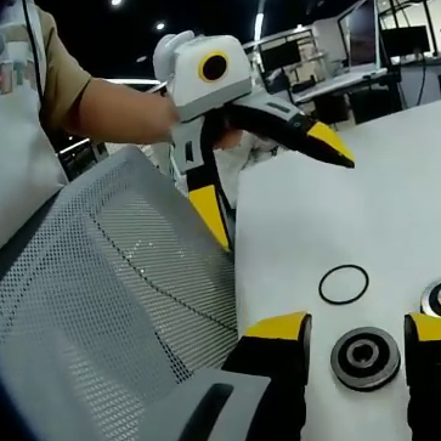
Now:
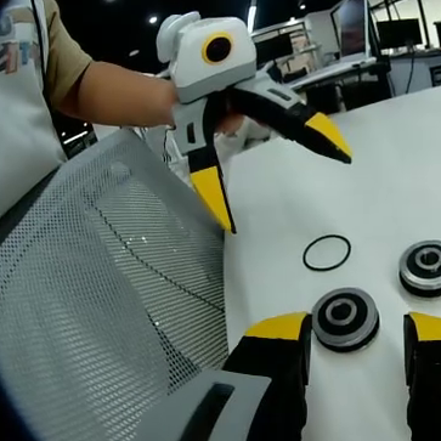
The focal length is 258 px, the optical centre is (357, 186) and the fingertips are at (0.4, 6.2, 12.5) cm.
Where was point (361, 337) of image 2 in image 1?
[382, 379]
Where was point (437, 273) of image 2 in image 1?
out of view
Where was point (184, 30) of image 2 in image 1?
[179, 50]
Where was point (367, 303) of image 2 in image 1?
[388, 342]
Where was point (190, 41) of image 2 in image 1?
[185, 61]
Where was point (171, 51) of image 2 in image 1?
[168, 71]
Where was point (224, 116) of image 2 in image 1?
[223, 132]
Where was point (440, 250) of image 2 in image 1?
out of view
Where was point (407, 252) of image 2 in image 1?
[429, 288]
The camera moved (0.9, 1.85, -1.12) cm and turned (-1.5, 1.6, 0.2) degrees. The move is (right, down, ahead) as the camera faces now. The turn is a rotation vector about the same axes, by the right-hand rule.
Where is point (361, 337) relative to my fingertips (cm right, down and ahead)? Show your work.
In image 1: (382, 379)
Lens distortion: too large to triangulate
Depth by eye ≈ 12.9 cm
Right of the camera ≈ 0.2 cm
Down from the camera ≈ 8.6 cm
Offset = (right, down, depth) - fingertips = (0.2, 8.6, 12.9) - (0.4, 6.2, 12.5) = (-0.2, 2.4, 0.4) cm
Between the fingers? no
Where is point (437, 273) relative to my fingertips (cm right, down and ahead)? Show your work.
In image 1: out of view, so can't triangulate
Depth by eye ≈ 15.3 cm
Right of the camera ≈ 5.1 cm
Down from the camera ≈ 5.6 cm
Offset = (right, down, depth) - fingertips = (5.1, 5.6, 15.3) - (0.4, 6.2, 12.5) = (4.7, -0.6, 2.8) cm
Between the fingers? no
